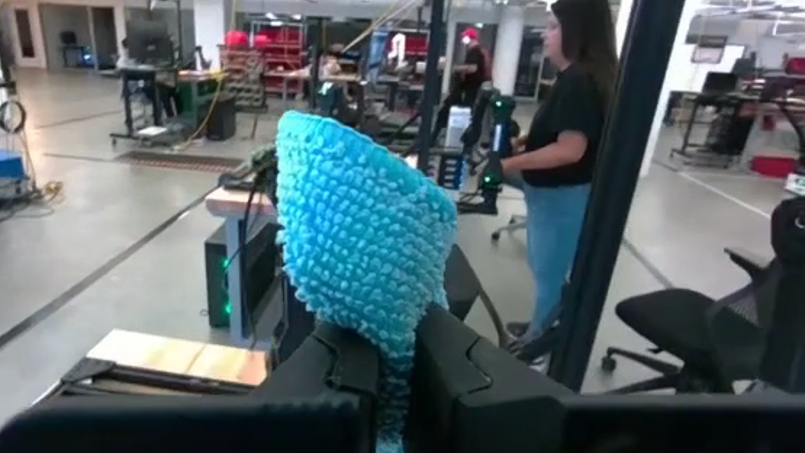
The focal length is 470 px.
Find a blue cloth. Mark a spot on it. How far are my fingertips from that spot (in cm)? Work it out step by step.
Where the fingertips would meet: pixel (387, 301), depth ≈ 11.0 cm
Blue cloth: pixel (364, 212), depth ≈ 8.0 cm
Forward = object depth - fingertip depth = 8.0 - 11.0 = -3.0 cm
Right of the fingertips ≈ -0.7 cm
Down from the fingertips ≈ -2.0 cm
Total distance = √(forward² + right² + down²) = √((-3.0)² + (-0.7)² + (-2.0)²) = 3.7 cm
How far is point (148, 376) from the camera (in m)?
0.79
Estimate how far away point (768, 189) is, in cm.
512.5
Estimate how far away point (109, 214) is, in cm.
384.6
